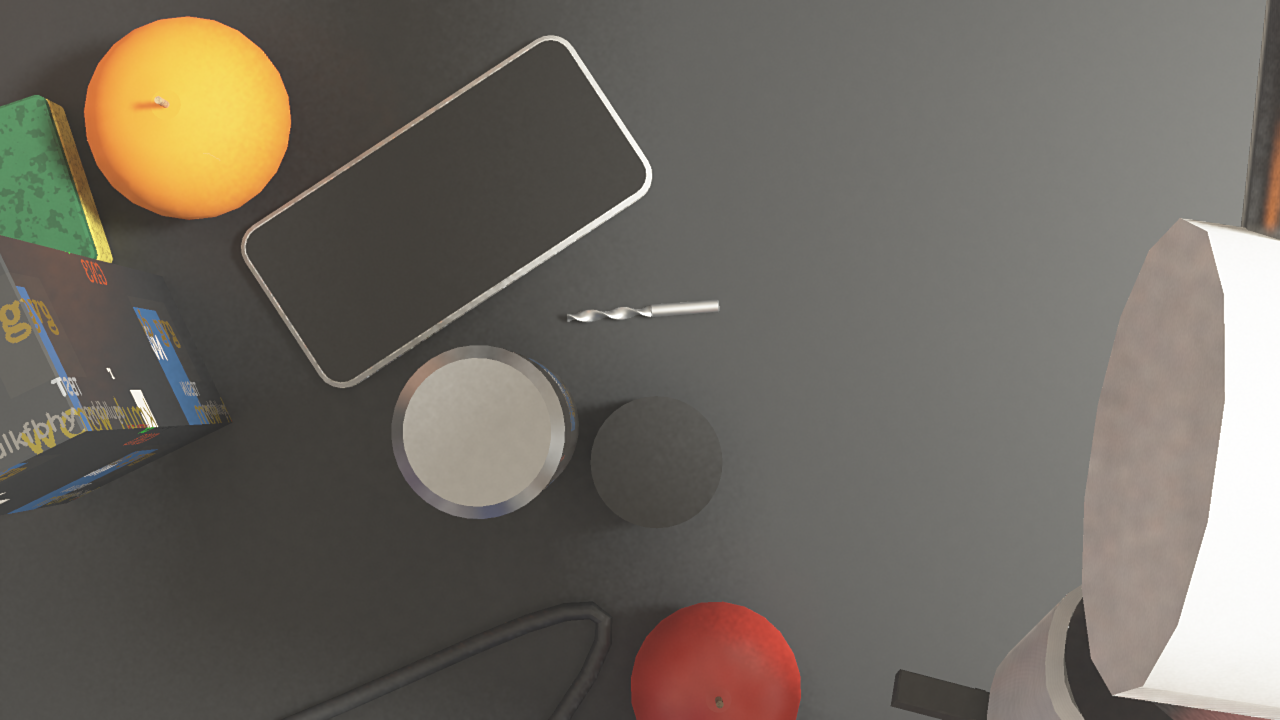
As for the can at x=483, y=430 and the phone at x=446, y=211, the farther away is the phone.
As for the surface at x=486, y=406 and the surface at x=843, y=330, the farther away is the surface at x=843, y=330.
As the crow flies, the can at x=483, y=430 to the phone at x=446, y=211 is 150 mm.
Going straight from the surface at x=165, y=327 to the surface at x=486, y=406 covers 159 mm.
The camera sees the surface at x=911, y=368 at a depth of 716 mm.
